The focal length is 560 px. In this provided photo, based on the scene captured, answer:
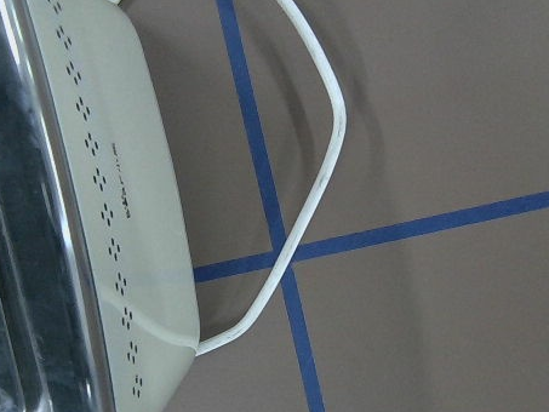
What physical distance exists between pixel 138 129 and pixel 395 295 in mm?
187

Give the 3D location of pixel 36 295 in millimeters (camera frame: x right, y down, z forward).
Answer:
(-76, 29, 180)

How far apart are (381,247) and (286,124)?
0.322 feet

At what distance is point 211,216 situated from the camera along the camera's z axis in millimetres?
360

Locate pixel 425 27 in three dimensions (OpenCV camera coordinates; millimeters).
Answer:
(93, -109, 349)

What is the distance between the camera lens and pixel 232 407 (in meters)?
0.364

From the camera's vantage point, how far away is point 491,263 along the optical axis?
351mm

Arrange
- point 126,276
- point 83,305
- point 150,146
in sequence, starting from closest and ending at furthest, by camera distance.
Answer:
point 83,305
point 126,276
point 150,146

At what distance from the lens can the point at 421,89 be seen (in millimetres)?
350

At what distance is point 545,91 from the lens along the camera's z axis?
34.5cm

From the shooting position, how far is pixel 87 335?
183 mm

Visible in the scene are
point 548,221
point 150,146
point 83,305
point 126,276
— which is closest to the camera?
point 83,305

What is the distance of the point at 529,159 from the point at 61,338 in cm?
28.9

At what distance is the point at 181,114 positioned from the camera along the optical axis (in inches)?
14.11

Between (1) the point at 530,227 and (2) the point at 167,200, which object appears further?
(1) the point at 530,227

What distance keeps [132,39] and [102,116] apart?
0.366 ft

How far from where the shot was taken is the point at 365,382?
14.10 inches

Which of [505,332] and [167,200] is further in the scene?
[505,332]

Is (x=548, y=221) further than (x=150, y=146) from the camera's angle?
Yes

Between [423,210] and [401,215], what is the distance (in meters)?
0.014

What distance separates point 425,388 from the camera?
356mm

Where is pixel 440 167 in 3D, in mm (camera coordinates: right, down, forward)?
(103, -24, 351)

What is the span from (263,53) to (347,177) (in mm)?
93
